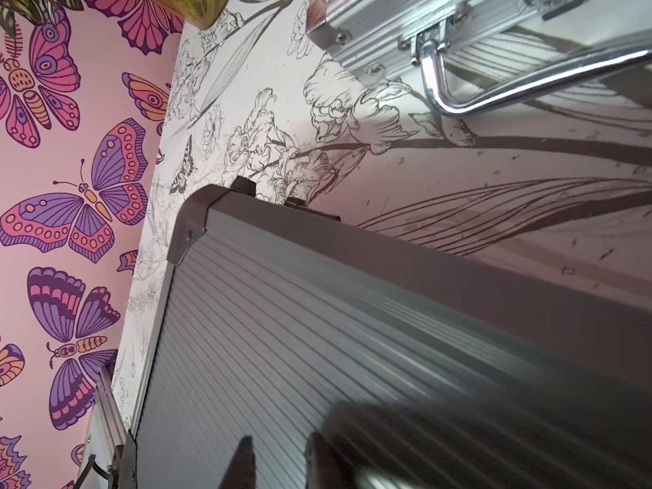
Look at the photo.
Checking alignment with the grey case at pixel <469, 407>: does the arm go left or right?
right
